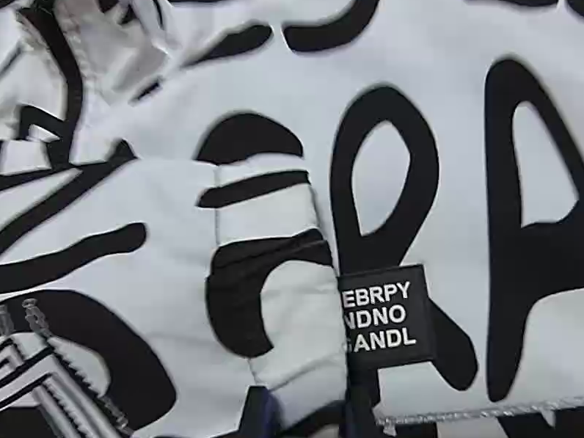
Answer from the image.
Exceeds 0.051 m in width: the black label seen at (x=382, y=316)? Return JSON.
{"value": false}
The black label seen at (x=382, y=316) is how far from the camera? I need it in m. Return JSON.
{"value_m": 0.137}
